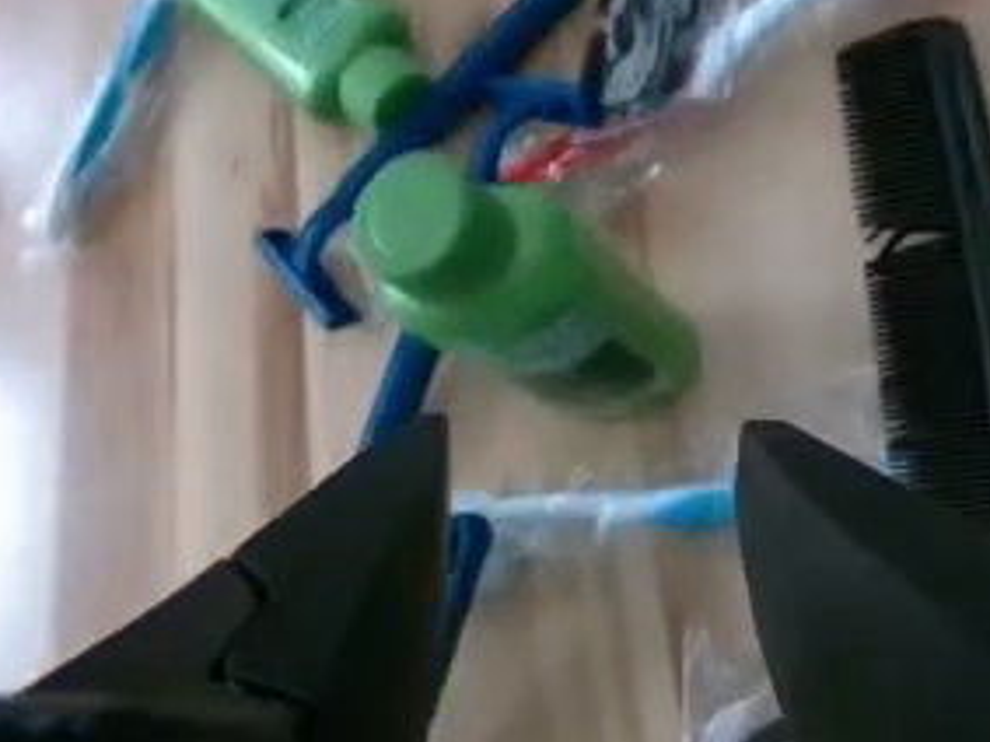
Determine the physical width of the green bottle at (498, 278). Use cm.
About 2.9 centimeters, judging by the image.

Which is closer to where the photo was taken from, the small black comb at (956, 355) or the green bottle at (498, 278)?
The green bottle, by the look of it.

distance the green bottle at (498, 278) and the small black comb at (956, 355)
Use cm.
Looks like 9.9 centimeters.

